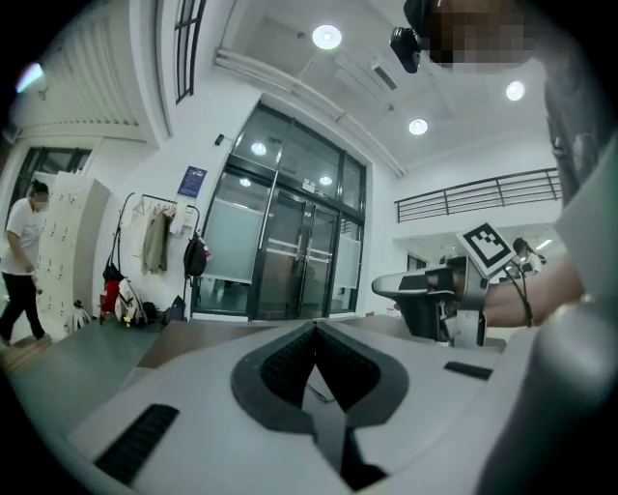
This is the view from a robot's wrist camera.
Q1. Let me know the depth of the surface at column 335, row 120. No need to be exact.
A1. 290 cm

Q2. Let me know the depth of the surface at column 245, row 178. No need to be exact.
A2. 230 cm

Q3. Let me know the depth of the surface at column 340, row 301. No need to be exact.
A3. 335 cm

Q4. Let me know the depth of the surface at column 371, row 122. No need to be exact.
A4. 308 cm

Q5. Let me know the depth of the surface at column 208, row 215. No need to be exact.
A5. 195 cm

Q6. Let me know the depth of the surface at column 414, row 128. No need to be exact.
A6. 261 cm

